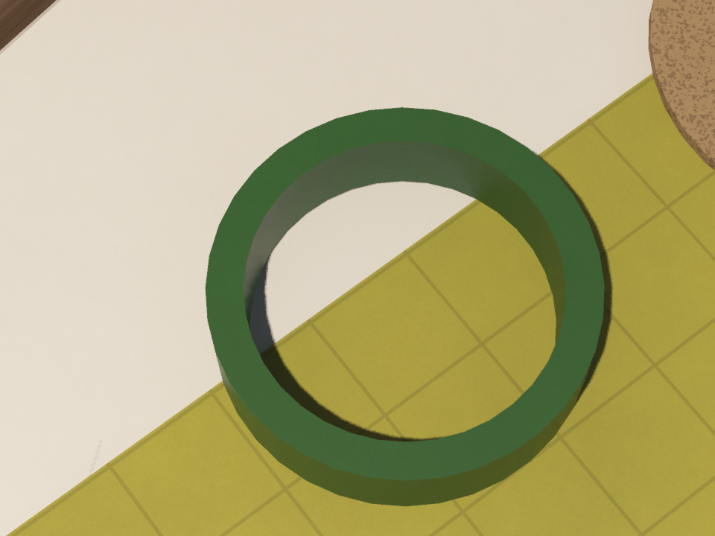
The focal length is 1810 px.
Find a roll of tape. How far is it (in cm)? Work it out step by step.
Position in the image: (412, 158)
Edge pixels: (359, 112), (456, 498)
Apparent span = sqrt((456 - 359)^2 + (498 - 112)^2) = 398 px
Physical span ≈ 9.7 cm
Distance from the camera = focal length * physical span / apparent span = 1810 * 9.7 / 398 = 44.1 cm
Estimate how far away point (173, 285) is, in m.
0.455
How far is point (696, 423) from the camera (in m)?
0.439
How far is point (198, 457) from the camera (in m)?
0.437
